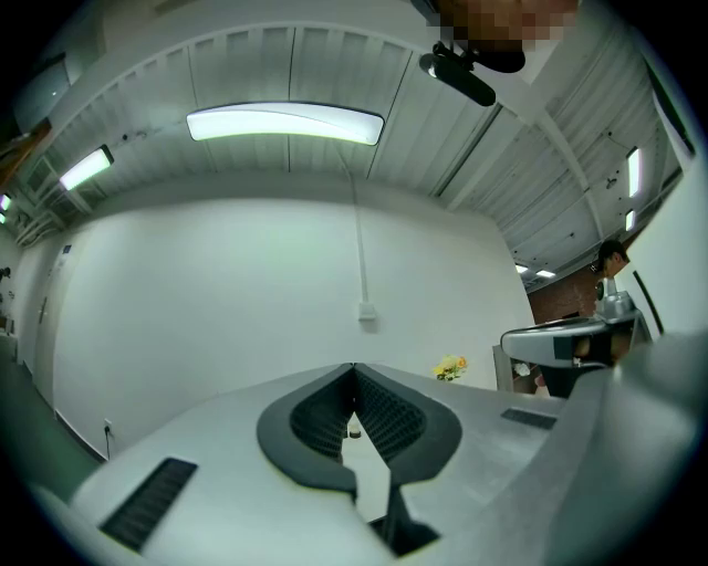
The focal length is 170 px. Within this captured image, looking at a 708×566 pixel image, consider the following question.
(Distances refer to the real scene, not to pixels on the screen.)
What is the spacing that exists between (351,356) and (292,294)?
0.45m

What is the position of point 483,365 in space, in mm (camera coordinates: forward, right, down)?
(943, 934, 596)

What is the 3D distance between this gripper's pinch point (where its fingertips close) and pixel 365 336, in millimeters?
790

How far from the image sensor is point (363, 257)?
3.485 feet

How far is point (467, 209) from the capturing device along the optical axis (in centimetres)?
170.3

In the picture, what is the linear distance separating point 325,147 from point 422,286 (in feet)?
4.32

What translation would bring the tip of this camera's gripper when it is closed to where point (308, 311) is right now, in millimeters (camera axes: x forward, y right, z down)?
(740, -245, 98)

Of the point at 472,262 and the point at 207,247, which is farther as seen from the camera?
the point at 472,262

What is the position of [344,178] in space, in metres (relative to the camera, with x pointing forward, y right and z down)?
(1.365, -0.080, -0.940)

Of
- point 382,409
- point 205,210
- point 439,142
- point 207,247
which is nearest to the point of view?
point 382,409

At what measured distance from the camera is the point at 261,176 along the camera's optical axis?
117.5 centimetres

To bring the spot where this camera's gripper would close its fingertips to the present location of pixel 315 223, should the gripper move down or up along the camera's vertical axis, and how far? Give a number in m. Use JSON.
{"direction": "up", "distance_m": 0.452}

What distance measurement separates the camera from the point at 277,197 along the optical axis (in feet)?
3.65

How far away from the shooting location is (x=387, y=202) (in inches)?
53.19

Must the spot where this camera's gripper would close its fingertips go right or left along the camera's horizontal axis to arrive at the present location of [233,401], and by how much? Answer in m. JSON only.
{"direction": "left", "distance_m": 0.060}

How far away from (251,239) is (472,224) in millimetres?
2115

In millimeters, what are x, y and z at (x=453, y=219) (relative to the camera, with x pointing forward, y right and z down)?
(1510, 1022, -648)

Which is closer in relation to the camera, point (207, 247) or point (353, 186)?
point (207, 247)

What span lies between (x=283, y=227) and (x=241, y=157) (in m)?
0.84

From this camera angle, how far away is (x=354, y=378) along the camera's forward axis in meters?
0.10

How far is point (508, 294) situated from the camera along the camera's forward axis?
1299mm

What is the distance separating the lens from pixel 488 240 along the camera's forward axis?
5.111 ft

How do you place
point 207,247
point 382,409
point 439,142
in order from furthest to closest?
point 439,142 > point 207,247 > point 382,409

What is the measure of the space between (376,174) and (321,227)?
0.84 meters

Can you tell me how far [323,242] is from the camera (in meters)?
1.04

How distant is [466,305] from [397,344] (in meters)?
0.66

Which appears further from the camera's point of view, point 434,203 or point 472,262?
point 434,203
